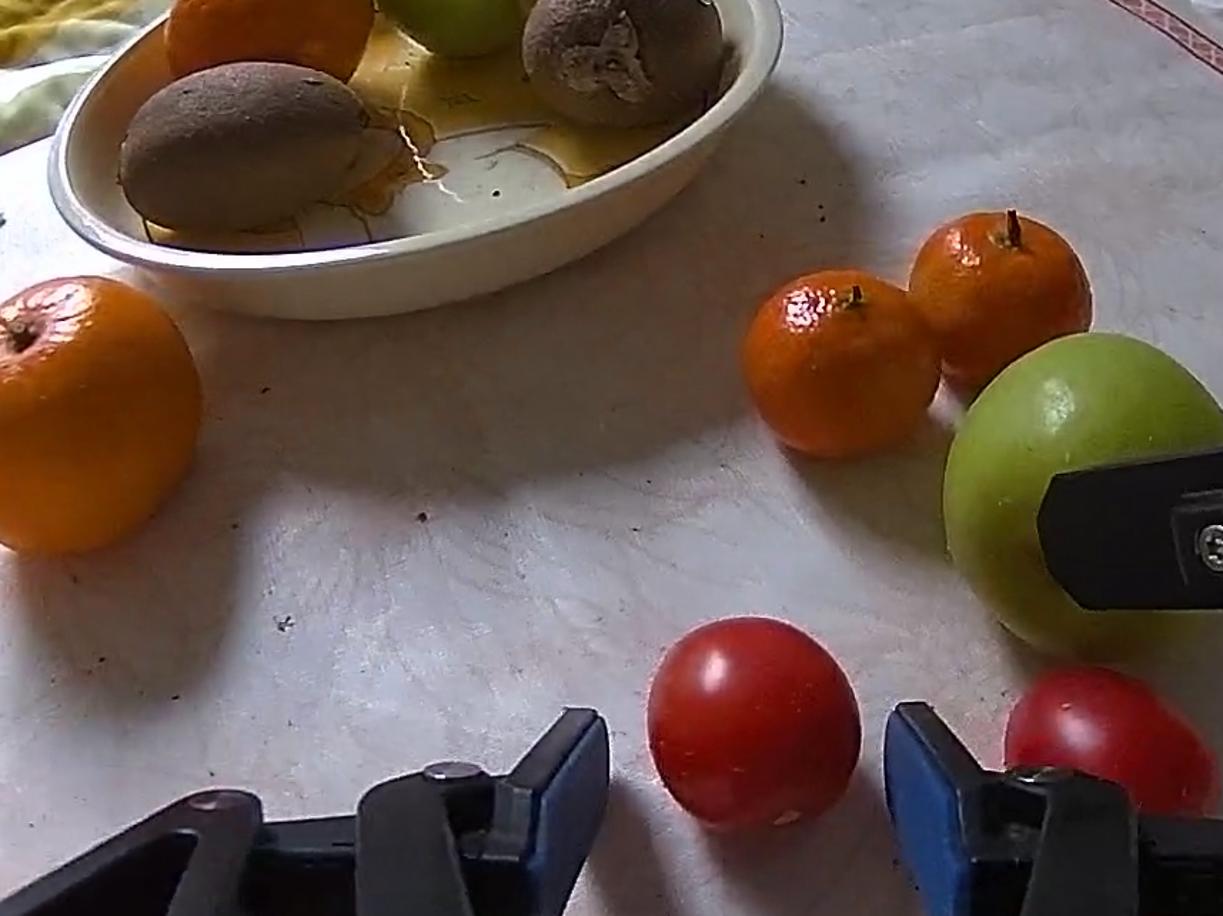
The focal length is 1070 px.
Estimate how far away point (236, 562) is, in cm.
19.1
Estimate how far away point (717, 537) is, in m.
0.198
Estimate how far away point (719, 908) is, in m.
0.153
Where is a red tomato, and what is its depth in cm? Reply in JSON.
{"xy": [752, 724], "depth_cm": 14.0}
